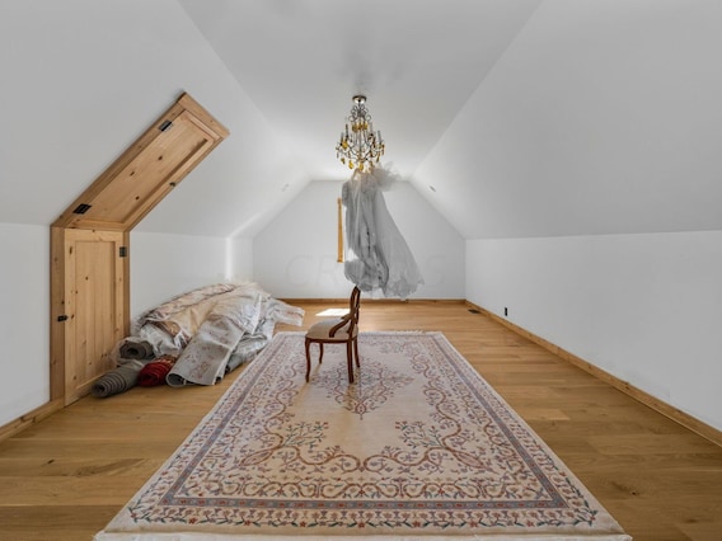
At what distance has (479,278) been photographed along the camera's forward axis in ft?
20.9

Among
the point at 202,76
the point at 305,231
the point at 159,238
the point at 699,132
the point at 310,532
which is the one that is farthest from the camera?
the point at 305,231

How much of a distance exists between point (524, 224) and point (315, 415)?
126 inches

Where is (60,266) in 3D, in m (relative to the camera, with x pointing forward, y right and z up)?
(2.58, -2.07, 0.03)

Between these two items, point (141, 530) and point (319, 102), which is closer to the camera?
point (141, 530)

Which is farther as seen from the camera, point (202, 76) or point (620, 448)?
point (202, 76)

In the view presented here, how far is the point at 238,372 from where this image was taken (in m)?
3.32

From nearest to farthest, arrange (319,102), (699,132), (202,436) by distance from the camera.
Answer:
(699,132)
(202,436)
(319,102)

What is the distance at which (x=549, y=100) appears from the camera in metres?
2.42

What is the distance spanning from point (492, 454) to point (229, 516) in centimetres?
133

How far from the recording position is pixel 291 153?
5030 mm

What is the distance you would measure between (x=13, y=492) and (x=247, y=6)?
8.73ft

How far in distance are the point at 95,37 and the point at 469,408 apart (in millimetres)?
2972

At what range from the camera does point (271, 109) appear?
355cm

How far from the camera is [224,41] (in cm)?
237

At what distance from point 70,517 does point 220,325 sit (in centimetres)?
224

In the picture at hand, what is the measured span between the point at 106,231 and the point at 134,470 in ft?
6.54

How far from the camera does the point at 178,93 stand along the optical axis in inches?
99.8

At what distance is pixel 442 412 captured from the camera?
249 centimetres

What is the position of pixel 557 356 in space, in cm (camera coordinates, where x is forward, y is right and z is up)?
(373, 198, -86)

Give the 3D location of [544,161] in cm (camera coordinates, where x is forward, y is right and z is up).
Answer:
(297, 148, 88)

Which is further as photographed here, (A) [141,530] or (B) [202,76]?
(B) [202,76]

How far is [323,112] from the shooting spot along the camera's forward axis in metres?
3.59
